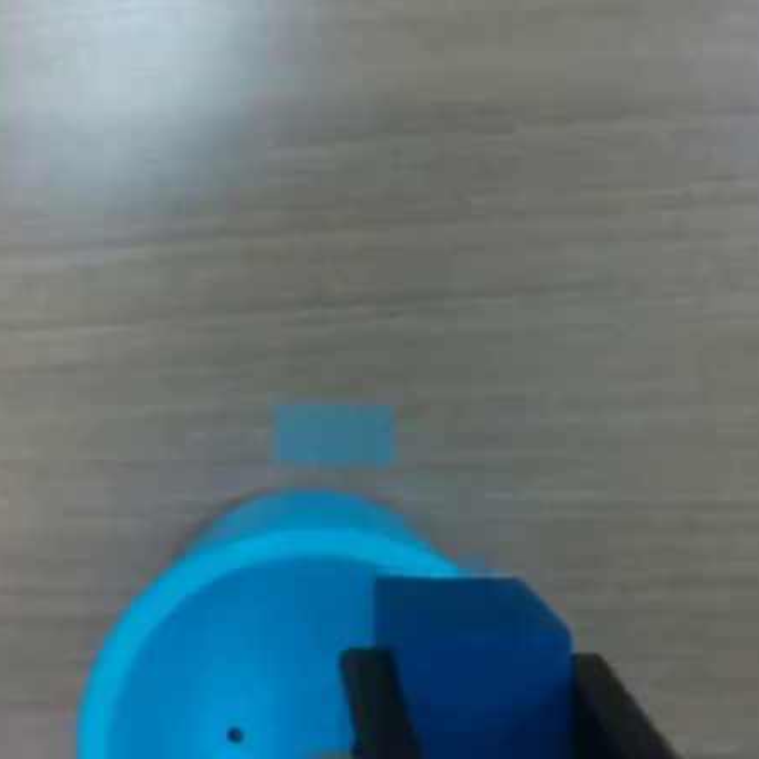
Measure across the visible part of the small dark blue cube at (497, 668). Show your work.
Physical size ≈ 2.5 cm
Endpoints: (397, 668), (572, 668)
Apparent size = 572 - 397 = 175 px
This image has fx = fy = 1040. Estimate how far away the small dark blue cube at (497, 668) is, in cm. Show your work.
Distance = focal length * physical size / apparent size = 1040 * 2.5 / 175 = 14.9 cm
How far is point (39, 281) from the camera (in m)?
0.28
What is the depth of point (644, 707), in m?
0.29
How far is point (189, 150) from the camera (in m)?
0.28
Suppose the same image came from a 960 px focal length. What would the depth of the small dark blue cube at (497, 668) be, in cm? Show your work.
Distance = focal length * physical size / apparent size = 960 * 2.5 / 175 = 13.7 cm
